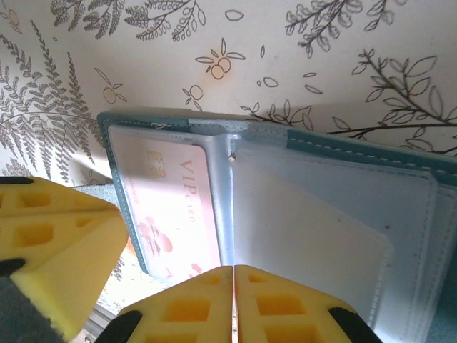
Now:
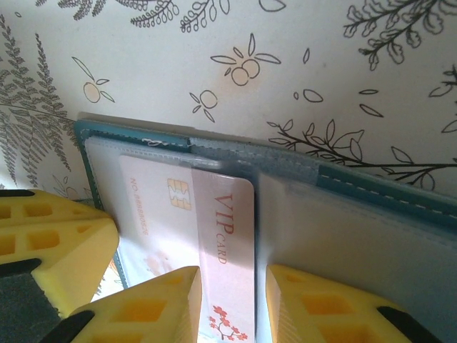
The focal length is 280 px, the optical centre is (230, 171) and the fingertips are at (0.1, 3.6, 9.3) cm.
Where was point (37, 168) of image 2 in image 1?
[68, 165]
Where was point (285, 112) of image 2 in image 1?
[253, 97]
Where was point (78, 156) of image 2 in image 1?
[100, 150]
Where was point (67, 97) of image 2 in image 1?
[91, 101]
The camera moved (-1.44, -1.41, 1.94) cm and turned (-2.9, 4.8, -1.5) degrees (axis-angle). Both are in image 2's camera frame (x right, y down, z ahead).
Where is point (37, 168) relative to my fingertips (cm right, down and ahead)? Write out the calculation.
Match in image 1: (68, 165)
Lens distortion: small
With the camera's turn undone = (68, 165) rotated by (2.9, -4.8, 1.5) degrees = (35, 145)
Shift in y = 145 − 168 = -23 px
Pixels from centre = 145 − 171 = -26 px
Depth = (focal length × move down − pixels from centre × move ahead) ÷ shift = (280 × (-1.41) − (-26) × 1.94) ÷ (-23) = (-394.8 − (-50.44)) ÷ (-23) = -344.36 ÷ (-23) = 15.0 cm
Right of the camera ≈ -10.5 cm
Down from the camera ≈ -0.1 cm
Offset = (right, down, depth) − fingertips = (-10.5, -0.1, 15.0) − (0.1, 3.6, 9.3) = (-10.6, -3.7, 5.7) cm
If I closed now, would that point be between the fingertips? no
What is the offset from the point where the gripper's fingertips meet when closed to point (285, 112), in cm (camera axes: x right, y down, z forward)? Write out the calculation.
Match in image 1: (253, 97)
Lens distortion: small
With the camera's turn undone = (253, 97) rotated by (2.9, -4.8, 1.5) degrees = (232, 82)
Shift in x = 232 − 285 = -53 px
Pixels from centre = 232 − 230 = 2 px
Depth = (focal length × move right − pixels from centre × move ahead) ÷ shift = (280 × (-1.44) − 2 × 1.94) ÷ (-53) = (-403.2 − 3.88) ÷ (-53) = -407.08 ÷ (-53) = 7.7 cm
Right of the camera = (x − centre x) × depth ÷ focal length = (285 − 230) × 7.7 ÷ 280 = 1.5 cm
Down from the camera = (y − centre y) × depth ÷ focal length = (112 − 171) × 7.7 ÷ 280 = -1.6 cm
Offset = (right, down, depth) − fingertips = (1.5, -1.6, 7.7) − (0.1, 3.6, 9.3) = (1.4, -5.2, -1.6) cm
If I closed now, would that point be between the fingertips? no
